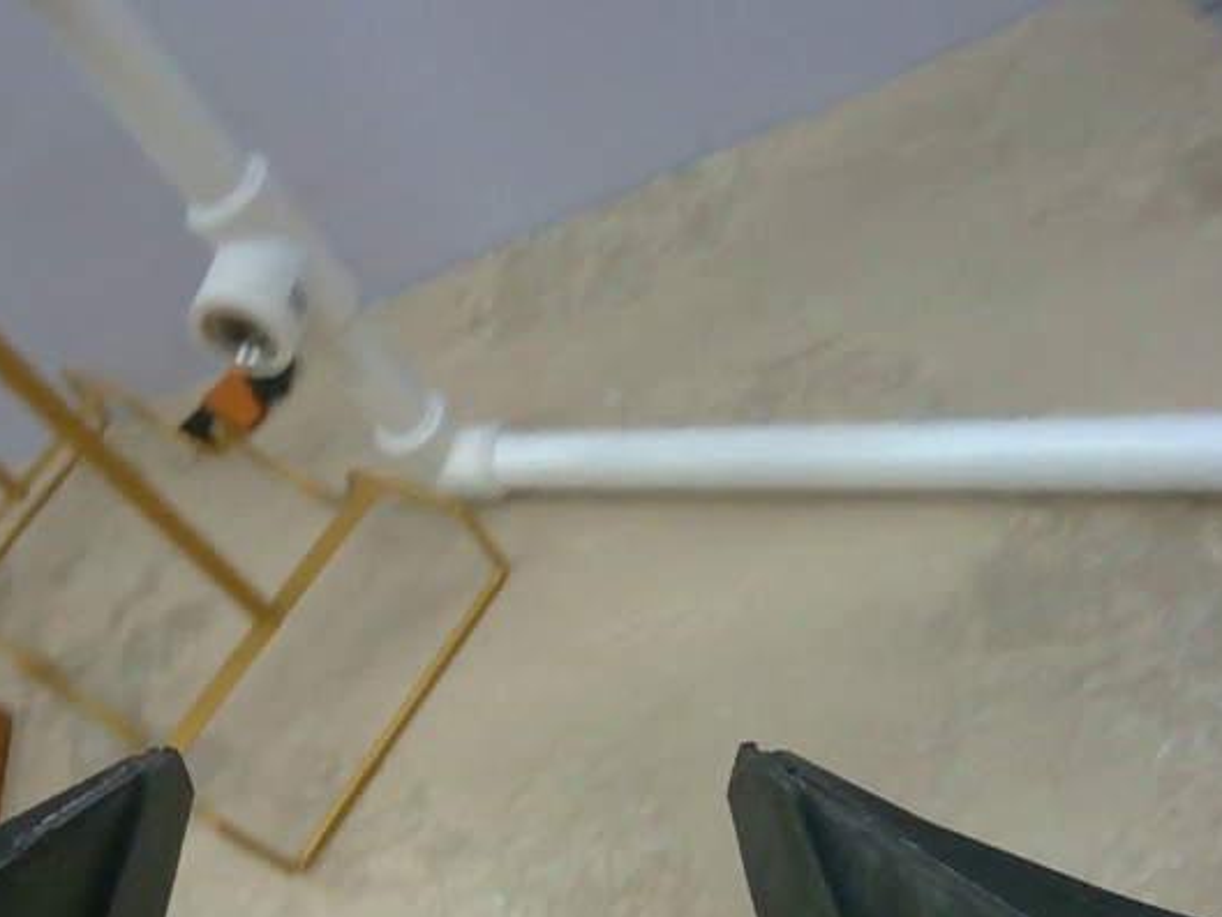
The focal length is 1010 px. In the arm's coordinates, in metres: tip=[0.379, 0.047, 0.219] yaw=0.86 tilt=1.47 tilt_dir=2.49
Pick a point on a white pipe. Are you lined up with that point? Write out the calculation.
White pipe: pixel (955, 449)
Going straight down, the gripper lands: below the picture
Offset right in the picture ≈ 0.108 m
Offset up in the picture ≈ 0.188 m
Picture right, in the arm's axes = (cos(yaw), sin(yaw)) = (cos(0.86), sin(0.86)) = (0.652, 0.758)
Picture up, in the arm's axes = (-sin(yaw), cos(yaw)) = (-0.758, 0.652)
Move = offset right × picture right + offset up × picture up = 0.108 × (0.652, 0.758) + 0.188 × (-0.758, 0.652) = (-0.072, 0.204) m
Goal = tip + move = (0.379, 0.047) + (-0.072, 0.204) = (0.307, 0.251) m
Length of the move = √((-0.072)² + 0.204²) = 0.216 m
Lined up (within 0.02 m)? 0.216 ≥ 0.02, so no
